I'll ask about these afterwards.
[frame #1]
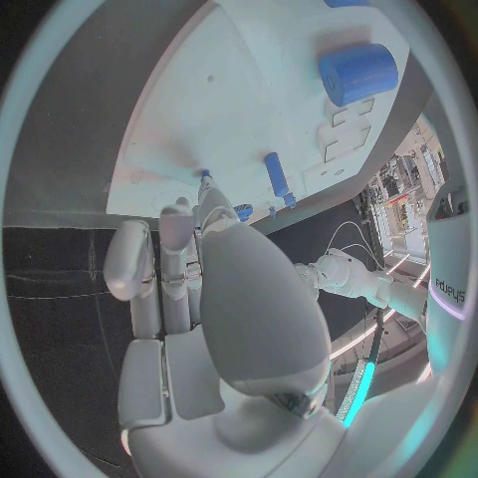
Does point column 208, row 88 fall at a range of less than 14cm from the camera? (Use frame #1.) yes
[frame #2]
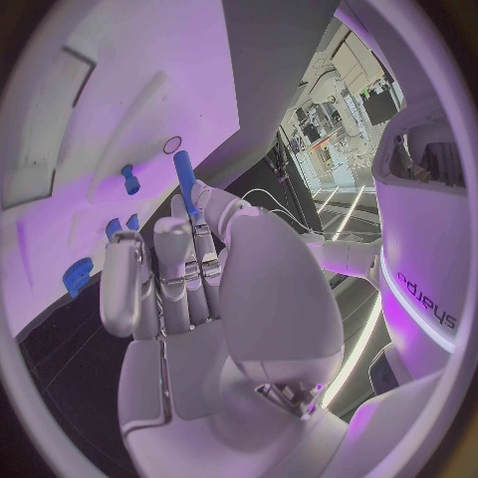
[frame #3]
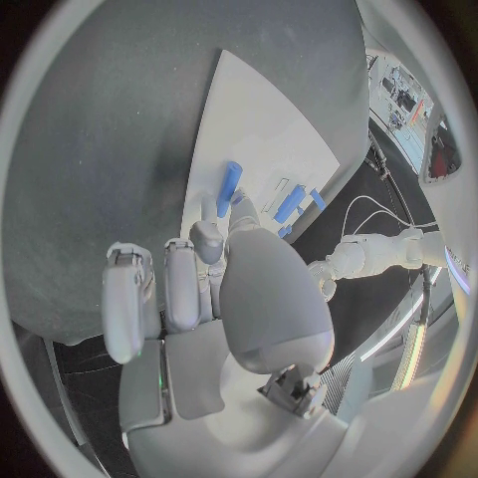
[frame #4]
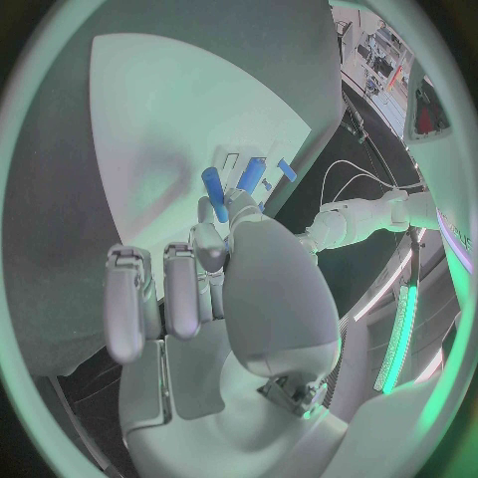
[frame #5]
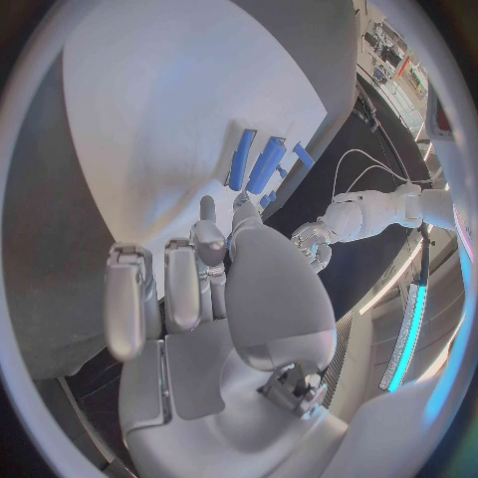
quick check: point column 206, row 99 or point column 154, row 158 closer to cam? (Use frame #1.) point column 206, row 99
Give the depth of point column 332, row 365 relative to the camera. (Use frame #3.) 77.6cm
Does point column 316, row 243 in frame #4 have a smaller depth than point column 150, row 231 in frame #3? no
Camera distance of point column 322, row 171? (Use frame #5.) 61.3cm
